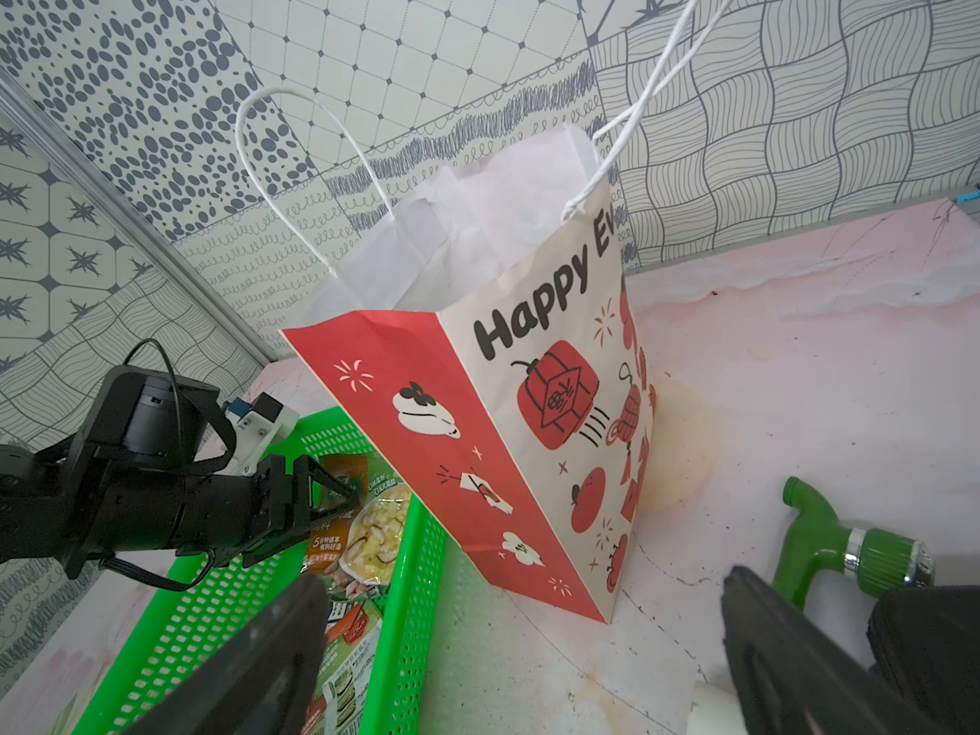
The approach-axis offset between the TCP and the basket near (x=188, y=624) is 15.8 centimetres.
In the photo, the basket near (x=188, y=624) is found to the left of the gripper.
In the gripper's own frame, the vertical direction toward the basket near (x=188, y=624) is down.
